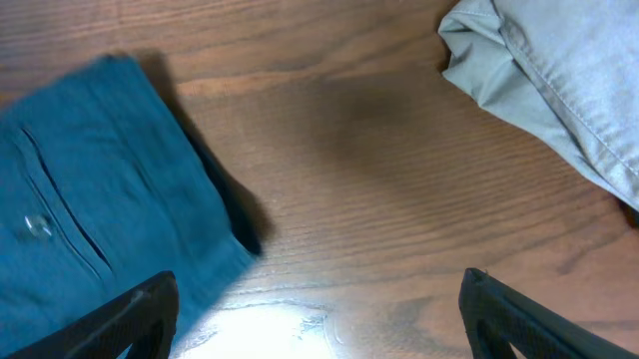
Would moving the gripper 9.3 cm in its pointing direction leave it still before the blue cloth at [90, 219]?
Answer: yes
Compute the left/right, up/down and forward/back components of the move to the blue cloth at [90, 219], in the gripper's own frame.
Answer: 17.1 cm to the left, 5.8 cm down, 13.4 cm forward
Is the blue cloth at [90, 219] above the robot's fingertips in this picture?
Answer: yes
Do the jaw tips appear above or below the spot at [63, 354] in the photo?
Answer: above
